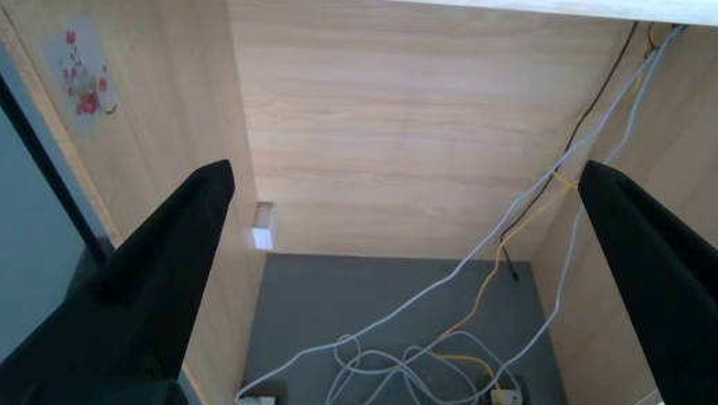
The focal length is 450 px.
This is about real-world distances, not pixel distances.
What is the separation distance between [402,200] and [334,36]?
0.43m

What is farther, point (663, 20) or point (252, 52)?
point (252, 52)

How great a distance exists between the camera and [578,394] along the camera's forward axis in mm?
991

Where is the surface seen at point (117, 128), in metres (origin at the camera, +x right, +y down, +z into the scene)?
(-0.228, -0.070, 0.440)

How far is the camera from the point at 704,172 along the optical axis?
0.66 m

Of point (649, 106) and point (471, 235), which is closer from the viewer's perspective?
point (649, 106)

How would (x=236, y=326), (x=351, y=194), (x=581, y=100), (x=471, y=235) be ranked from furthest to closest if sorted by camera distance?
1. (x=471, y=235)
2. (x=351, y=194)
3. (x=236, y=326)
4. (x=581, y=100)

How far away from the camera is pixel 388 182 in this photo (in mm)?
1018

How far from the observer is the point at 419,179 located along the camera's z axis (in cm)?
101.2

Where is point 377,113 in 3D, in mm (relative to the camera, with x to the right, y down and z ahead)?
(38, -169, 878)

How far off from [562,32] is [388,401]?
0.82 meters

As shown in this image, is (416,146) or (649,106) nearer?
(649,106)

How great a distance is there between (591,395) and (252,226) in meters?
0.80

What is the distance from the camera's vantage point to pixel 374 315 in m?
1.12

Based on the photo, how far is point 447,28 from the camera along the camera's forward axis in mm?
755

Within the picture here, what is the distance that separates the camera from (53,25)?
1.131 feet

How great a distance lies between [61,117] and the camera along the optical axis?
37.7 cm

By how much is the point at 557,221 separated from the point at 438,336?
0.40 metres

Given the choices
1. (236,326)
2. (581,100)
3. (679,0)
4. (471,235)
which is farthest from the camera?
(471,235)

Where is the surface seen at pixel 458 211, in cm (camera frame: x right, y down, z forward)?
(24.1, 2.6, 109.3)

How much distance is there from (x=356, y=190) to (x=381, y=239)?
19.0cm

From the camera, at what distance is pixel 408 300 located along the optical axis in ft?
3.77

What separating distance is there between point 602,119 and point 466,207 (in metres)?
0.35
